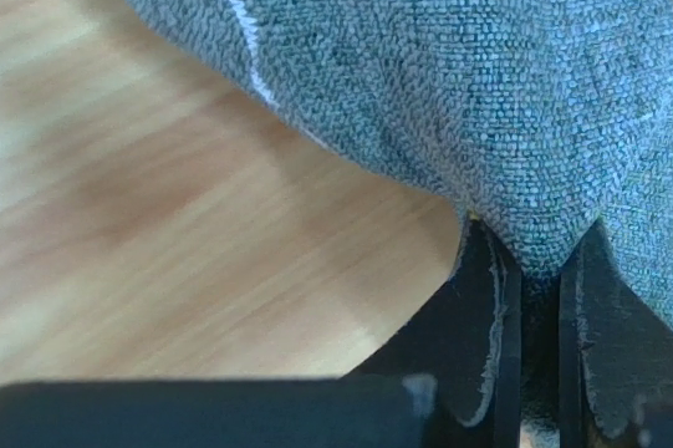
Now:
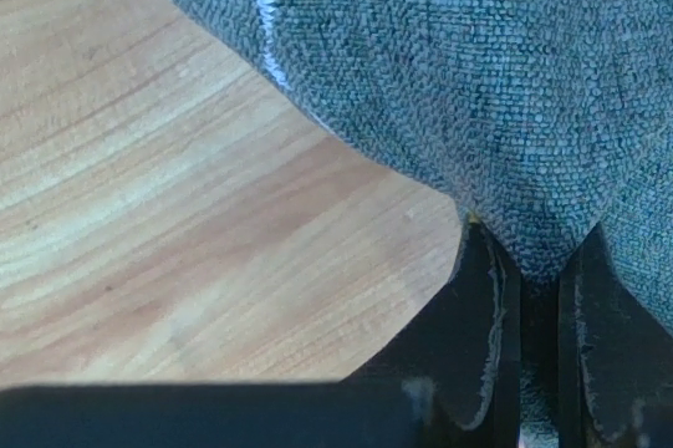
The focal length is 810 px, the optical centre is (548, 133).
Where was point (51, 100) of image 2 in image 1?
out of view
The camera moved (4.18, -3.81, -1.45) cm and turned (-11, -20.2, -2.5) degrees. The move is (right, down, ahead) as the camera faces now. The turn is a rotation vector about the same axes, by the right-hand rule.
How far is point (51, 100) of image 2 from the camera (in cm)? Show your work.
Match in image 1: out of view, so can't triangulate
Depth by eye: about 15.2 cm
